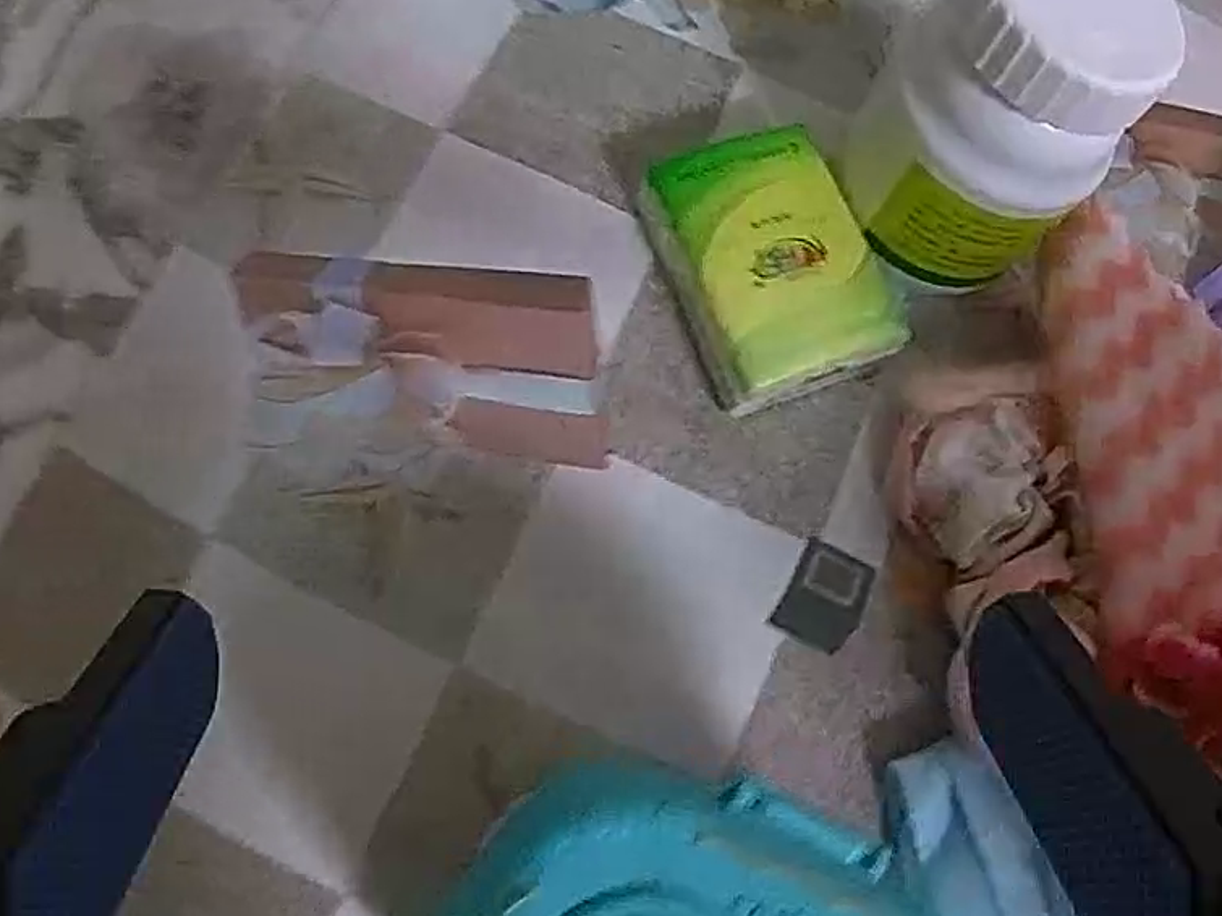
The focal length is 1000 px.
Find the distance between the green packet located at (784, 293) and the camera. Measure in cm. Digits only. Answer: 22.9
From this photo, how wide is the green packet located at (784, 293) (cm)? Digits only. Answer: 4.9
